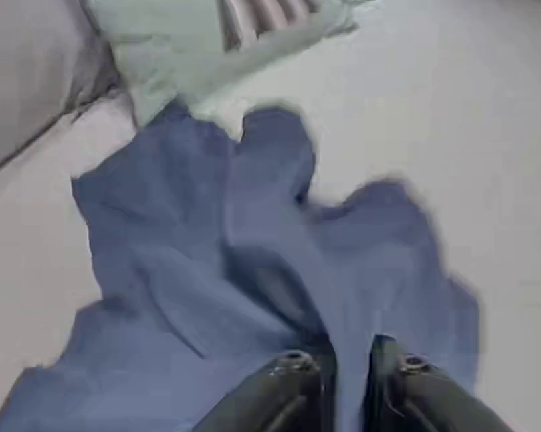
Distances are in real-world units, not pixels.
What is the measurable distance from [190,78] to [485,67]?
413 mm

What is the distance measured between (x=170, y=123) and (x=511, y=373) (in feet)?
1.193

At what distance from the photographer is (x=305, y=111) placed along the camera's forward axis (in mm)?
410

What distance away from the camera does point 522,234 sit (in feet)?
0.844

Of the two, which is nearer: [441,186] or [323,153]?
[441,186]

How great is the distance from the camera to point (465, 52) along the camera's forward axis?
504 mm

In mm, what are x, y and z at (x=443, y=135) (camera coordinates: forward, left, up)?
(359, -177, 84)

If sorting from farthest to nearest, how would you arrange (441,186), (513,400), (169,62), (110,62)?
(110,62) > (169,62) > (441,186) > (513,400)

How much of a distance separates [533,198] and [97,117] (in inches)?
19.65

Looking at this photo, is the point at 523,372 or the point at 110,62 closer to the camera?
the point at 523,372

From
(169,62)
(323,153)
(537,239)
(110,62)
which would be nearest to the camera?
(537,239)

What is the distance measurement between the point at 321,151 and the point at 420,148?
9.8 centimetres

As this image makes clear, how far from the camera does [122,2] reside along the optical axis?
0.386 m

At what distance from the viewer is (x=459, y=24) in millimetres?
600

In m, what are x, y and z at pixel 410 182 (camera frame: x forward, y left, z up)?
(0.316, -0.122, 0.029)

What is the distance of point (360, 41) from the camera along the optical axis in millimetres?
547

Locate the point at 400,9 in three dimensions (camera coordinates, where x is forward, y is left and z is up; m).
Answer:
(0.673, -0.252, 0.431)

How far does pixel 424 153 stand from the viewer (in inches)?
13.42

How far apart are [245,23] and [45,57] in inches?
10.29

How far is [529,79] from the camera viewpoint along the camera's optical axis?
434 millimetres

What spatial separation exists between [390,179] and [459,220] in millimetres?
70

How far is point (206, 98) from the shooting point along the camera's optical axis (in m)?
0.439

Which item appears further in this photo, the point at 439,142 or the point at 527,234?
the point at 439,142
